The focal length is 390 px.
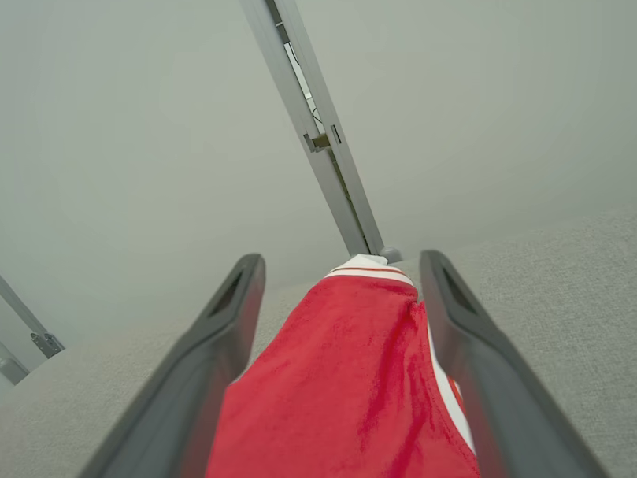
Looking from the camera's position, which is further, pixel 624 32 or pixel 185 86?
pixel 185 86

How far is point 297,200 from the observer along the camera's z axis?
2.501ft

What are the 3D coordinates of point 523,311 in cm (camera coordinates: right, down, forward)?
(16.7, 5.9, 31.2)

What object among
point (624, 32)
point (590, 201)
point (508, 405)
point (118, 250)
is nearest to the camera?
point (508, 405)

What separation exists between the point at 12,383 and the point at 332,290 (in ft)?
3.802

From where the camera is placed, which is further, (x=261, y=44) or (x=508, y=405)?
(x=261, y=44)

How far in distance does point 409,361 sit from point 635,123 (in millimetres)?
565

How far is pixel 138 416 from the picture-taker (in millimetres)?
66

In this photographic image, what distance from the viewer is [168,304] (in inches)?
38.51

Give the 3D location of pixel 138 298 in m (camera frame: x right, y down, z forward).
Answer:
(-0.452, 0.149, 0.993)

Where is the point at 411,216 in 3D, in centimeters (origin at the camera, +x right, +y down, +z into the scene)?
(17.6, -4.2, 72.6)

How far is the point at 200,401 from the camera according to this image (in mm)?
72

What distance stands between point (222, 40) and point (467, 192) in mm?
494

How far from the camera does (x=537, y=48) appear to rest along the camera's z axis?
1.805ft

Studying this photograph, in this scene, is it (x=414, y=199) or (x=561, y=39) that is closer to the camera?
(x=561, y=39)

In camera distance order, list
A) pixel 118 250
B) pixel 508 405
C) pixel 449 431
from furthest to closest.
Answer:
pixel 118 250, pixel 449 431, pixel 508 405

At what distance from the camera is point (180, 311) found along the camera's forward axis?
3.224 feet

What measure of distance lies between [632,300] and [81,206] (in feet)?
3.251

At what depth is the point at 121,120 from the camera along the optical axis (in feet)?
2.494

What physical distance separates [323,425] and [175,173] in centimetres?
65.3

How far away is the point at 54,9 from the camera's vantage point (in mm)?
681

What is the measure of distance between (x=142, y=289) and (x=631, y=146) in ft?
3.414

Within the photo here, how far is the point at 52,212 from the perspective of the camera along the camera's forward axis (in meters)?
0.915
